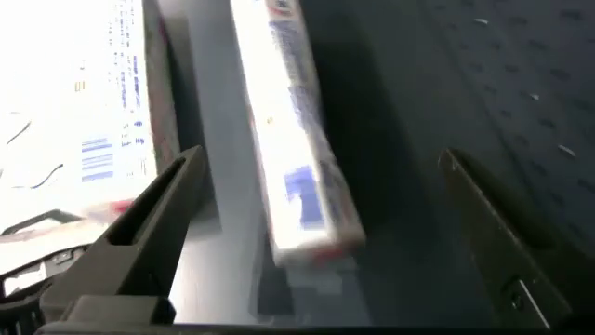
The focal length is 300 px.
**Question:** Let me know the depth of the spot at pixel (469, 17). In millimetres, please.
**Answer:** 258 mm.

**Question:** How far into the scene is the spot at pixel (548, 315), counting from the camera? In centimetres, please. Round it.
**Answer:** 7 cm.

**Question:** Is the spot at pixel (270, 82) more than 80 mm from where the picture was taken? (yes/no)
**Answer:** Yes.

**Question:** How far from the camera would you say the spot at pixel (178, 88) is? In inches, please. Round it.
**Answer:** 10 in.

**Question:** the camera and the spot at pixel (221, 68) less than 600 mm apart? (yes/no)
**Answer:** Yes.

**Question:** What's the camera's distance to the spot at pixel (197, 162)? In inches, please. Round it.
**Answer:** 5 in.

